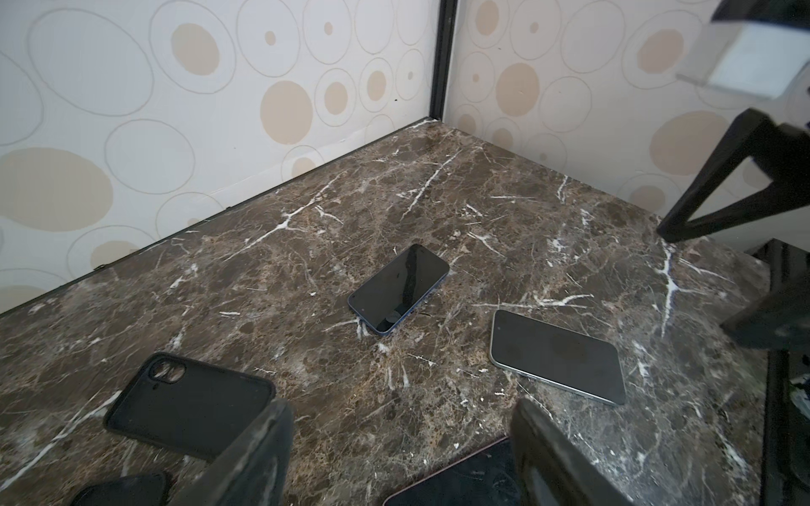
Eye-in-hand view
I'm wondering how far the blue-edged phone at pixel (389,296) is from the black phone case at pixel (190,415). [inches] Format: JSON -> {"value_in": 9.4}
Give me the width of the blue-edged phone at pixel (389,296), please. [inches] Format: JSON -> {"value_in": 2.8}
